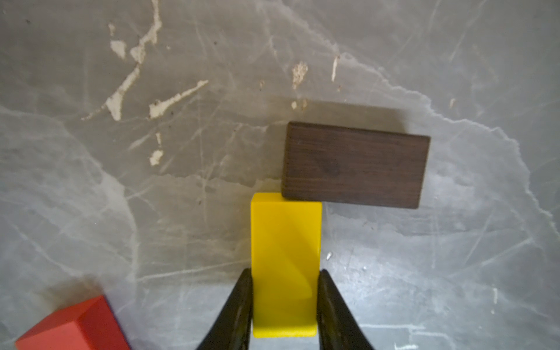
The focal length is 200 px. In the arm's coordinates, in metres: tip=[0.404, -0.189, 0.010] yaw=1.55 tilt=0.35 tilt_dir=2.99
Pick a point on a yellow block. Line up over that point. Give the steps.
Yellow block: pixel (284, 263)
Going straight down, the gripper lands at: (281, 279)
Gap right in the picture ≈ 0.002 m
Gap up in the picture ≈ 0.014 m
Picture right, in the arm's axes = (cos(yaw), sin(yaw)) = (cos(1.55), sin(1.55)) = (0.021, 1.000)
Picture up, in the arm's axes = (-sin(yaw), cos(yaw)) = (-1.000, 0.021)
Move = gap right × picture right + gap up × picture up = 0.002 × (0.021, 1.000) + 0.014 × (-1.000, 0.021) = (-0.014, 0.002) m
Goal = tip + move = (0.404, -0.189) + (-0.014, 0.002) = (0.390, -0.187) m
Distance to move = √((-0.014)² + 0.002²) = 0.014 m
Already lined up (within 0.02 m)? 0.014 < 0.02, so yes
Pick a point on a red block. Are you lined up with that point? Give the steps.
Red block: pixel (72, 327)
Going straight down, the gripper lands at: (281, 279)
Gap right in the picture ≈ -0.092 m
Gap up in the picture ≈ -0.013 m
Picture right, in the arm's axes = (cos(yaw), sin(yaw)) = (cos(1.55), sin(1.55)) = (0.021, 1.000)
Picture up, in the arm's axes = (-sin(yaw), cos(yaw)) = (-1.000, 0.021)
Move = gap right × picture right + gap up × picture up = -0.092 × (0.021, 1.000) + (-0.013) × (-1.000, 0.021) = (0.011, -0.092) m
Goal = tip + move = (0.404, -0.189) + (0.011, -0.092) = (0.415, -0.281) m
Distance to move = √(0.011² + (-0.092)²) = 0.093 m
Lined up (within 0.02 m)? 0.093 ≥ 0.02, so no
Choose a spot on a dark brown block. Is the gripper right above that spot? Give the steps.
Dark brown block: pixel (354, 165)
Going straight down, the gripper lands at: (281, 279)
Gap right in the picture ≈ 0.031 m
Gap up in the picture ≈ 0.053 m
Picture right, in the arm's axes = (cos(yaw), sin(yaw)) = (cos(1.55), sin(1.55)) = (0.021, 1.000)
Picture up, in the arm's axes = (-sin(yaw), cos(yaw)) = (-1.000, 0.021)
Move = gap right × picture right + gap up × picture up = 0.031 × (0.021, 1.000) + 0.053 × (-1.000, 0.021) = (-0.052, 0.032) m
Goal = tip + move = (0.404, -0.189) + (-0.052, 0.032) = (0.352, -0.157) m
Distance to move = √((-0.052)² + 0.032²) = 0.061 m
Lined up (within 0.02 m)? 0.061 ≥ 0.02, so no
